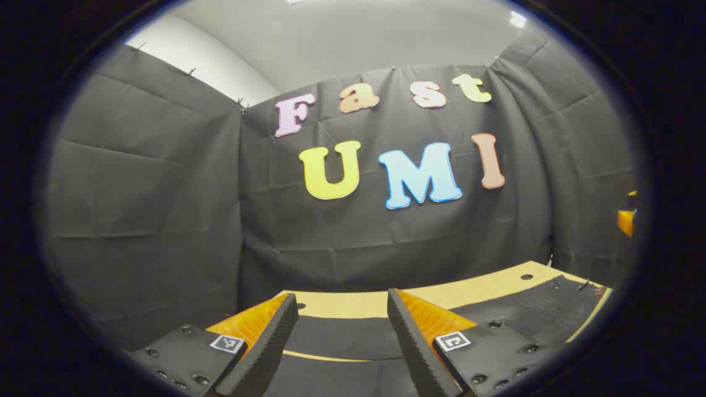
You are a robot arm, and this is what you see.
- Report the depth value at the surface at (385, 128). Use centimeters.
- Approx. 95.3 cm
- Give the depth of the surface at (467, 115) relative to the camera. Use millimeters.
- Approx. 854 mm
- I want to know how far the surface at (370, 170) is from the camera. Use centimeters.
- Approx. 94.2 cm
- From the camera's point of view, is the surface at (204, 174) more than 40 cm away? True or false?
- True
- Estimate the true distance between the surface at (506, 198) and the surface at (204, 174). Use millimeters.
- Approx. 1547 mm
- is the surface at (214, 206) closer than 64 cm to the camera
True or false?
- False
